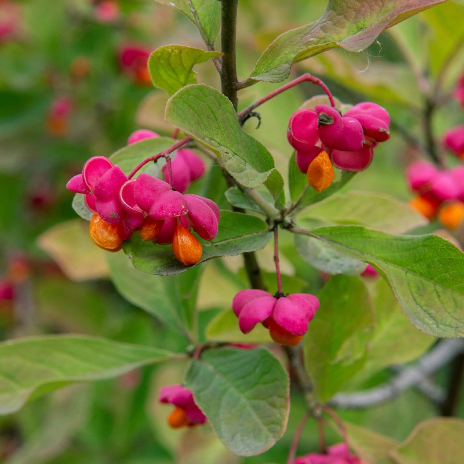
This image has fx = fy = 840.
In this picture, how far from the camera is the orange aril at pixel x=320, y=172? Report lengths in millimetres. Answer in JSON. -> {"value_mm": 152}
Length of the straight line joining the green leaf at pixel x=223, y=244 and the orange aril at pixel x=320, y=172? Report lengths in millimetres. Answer in JSON. -> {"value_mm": 22}
What's the range from the camera to the red stem at pixel x=286, y=87? Report lengths in millimetres. Answer in JSON. -> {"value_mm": 148}
Checking: how far is the orange seed at pixel x=186, y=246 from my camera right now? Report lengths in millimetres. Answer in JSON. -> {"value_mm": 143}
how far is the spot at pixel x=257, y=229 from the red stem at pixel x=286, y=87 in real life
Report lengths in millimetres. Answer in JSON. -> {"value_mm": 28}
Need the camera-distance difference: the spot at pixel x=354, y=275 minus the pink seed pod cluster at pixel x=144, y=209. Report lengths in millimetres. Answer in JSON. -> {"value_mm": 31}
